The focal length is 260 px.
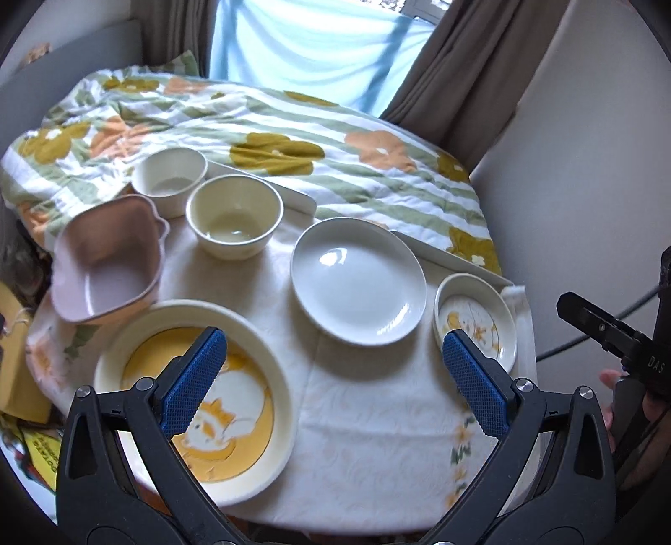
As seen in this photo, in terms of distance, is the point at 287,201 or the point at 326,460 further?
the point at 287,201

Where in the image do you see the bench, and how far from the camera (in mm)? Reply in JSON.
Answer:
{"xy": [357, 419], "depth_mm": 239}

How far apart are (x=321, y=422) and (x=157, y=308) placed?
7.96 inches

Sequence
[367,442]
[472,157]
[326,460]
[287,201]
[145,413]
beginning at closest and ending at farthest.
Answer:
1. [145,413]
2. [326,460]
3. [367,442]
4. [287,201]
5. [472,157]

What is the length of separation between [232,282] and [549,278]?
89.1 centimetres

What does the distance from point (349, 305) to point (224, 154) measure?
24.40 inches

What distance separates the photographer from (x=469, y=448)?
239 millimetres

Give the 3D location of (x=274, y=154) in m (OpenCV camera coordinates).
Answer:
(-0.190, -0.320, 0.740)

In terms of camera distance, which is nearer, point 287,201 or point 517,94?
point 287,201

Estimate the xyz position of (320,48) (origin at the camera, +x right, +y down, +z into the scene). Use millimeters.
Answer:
(-82, -1129, 1048)

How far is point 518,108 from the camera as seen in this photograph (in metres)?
0.897

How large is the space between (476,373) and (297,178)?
2.259 feet

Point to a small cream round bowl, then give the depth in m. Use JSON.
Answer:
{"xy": [170, 180], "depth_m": 0.324}

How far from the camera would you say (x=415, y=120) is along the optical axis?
3.818 ft

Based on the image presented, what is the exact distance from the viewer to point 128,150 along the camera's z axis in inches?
23.30

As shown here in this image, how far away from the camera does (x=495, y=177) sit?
1.056 m

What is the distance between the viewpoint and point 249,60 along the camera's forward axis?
3.649ft

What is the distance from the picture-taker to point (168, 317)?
0.219 meters

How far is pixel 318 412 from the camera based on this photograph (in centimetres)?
23.3

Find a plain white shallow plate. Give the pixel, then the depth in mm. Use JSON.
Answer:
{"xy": [359, 281], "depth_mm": 345}
